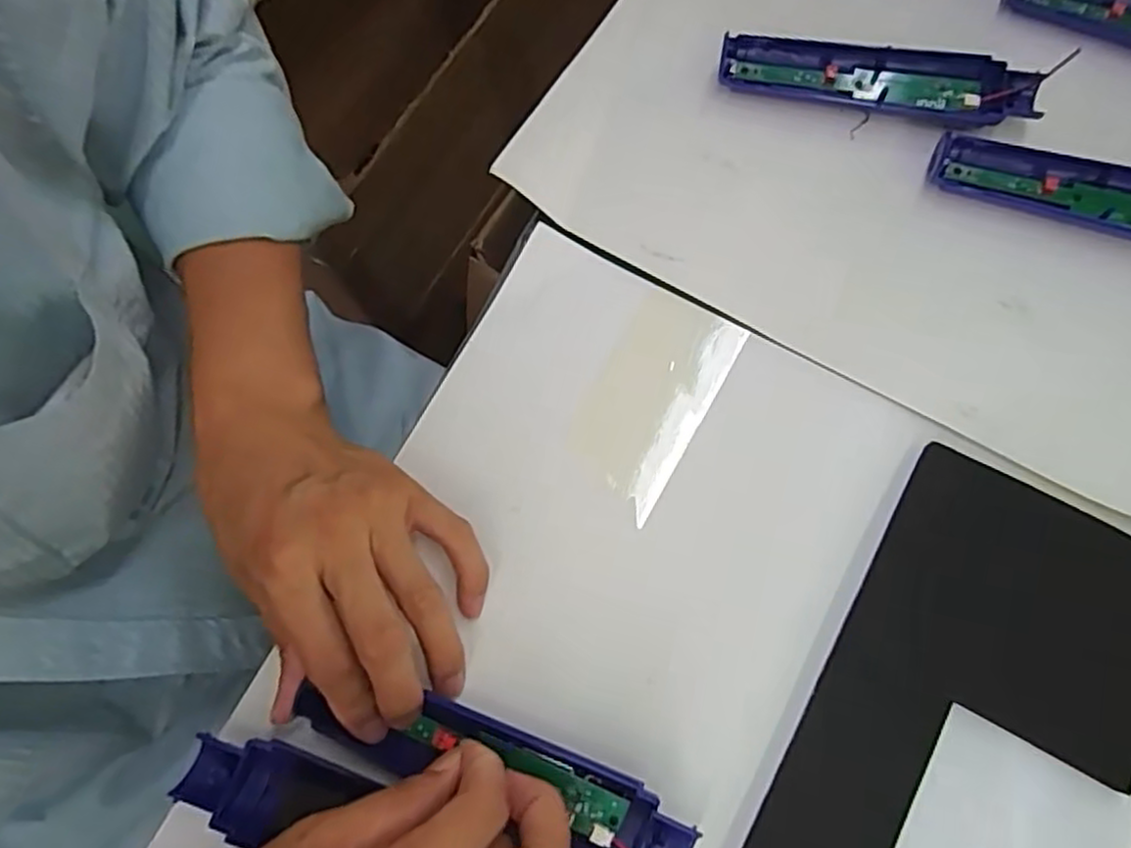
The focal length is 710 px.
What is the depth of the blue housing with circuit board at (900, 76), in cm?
38.3
